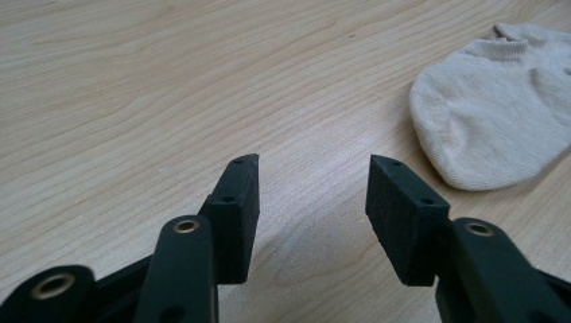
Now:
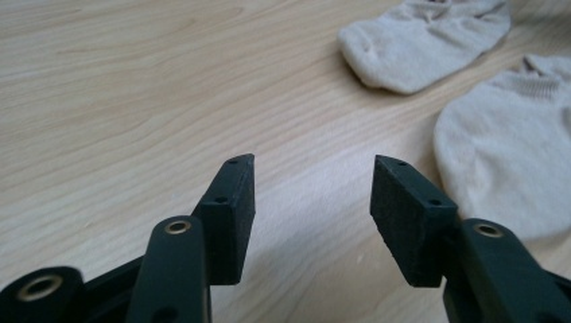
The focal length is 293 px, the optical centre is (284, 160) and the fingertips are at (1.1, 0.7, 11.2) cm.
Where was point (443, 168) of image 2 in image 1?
[419, 128]
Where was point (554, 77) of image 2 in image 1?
[521, 41]
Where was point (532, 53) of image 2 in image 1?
[502, 22]
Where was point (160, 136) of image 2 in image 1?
[145, 116]
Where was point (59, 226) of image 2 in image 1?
[49, 205]
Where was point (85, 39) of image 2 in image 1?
[62, 30]
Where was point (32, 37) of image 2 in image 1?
[7, 29]
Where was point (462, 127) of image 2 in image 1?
[437, 90]
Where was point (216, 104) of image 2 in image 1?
[198, 84]
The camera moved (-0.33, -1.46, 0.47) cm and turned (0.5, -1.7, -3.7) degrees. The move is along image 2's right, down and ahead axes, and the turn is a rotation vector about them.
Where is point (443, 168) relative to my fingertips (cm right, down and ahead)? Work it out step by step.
Same point in image 1: (419, 128)
Lens distortion: small
With the camera's turn undone = (419, 128) rotated by (-0.5, 1.7, 3.7) degrees = (431, 139)
Parallax in y = 139 - 168 = -29 px
Pixels from centre = 139 - 160 = -21 px
Depth = (focal length * move down - pixels from centre * move ahead) / parallax = (293 * (-1.46) - (-21) * 0.47) / (-29) = (-427.78 - (-9.87)) / (-29) = -417.91 / (-29) = 14.4 cm
Right of the camera = (x - centre x) * depth / focal length = (443 - 284) * 14.4 / 293 = 7.8 cm
Down from the camera = (y - centre y) * depth / focal length = (168 - 160) * 14.4 / 293 = 0.4 cm
From the fingertips = (right, down, depth) - fingertips = (7.8, 0.4, 14.4) - (1.1, 0.7, 11.2) = (6.7, -0.3, 3.2) cm
Between the fingers? no
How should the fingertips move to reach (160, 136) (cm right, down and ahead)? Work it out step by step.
Same point in image 1: (145, 116)
Lens distortion: small
With the camera's turn undone = (145, 116) rotated by (-0.5, 1.7, 3.7) degrees = (159, 111)
Parallax in y = 111 - 136 = -25 px
Pixels from centre = 111 - 160 = -49 px
Depth = (focal length * move down - pixels from centre * move ahead) / parallax = (293 * (-1.46) - (-49) * 0.47) / (-25) = (-427.78 - (-23.03)) / (-25) = -404.75 / (-25) = 16.2 cm
Right of the camera = (x - centre x) * depth / focal length = (160 - 284) * 16.2 / 293 = -6.9 cm
Down from the camera = (y - centre y) * depth / focal length = (136 - 160) * 16.2 / 293 = -1.3 cm
From the fingertips = (right, down, depth) - fingertips = (-6.9, -1.3, 16.2) - (1.1, 0.7, 11.2) = (-8.0, -2.0, 5.0) cm
Between the fingers? no
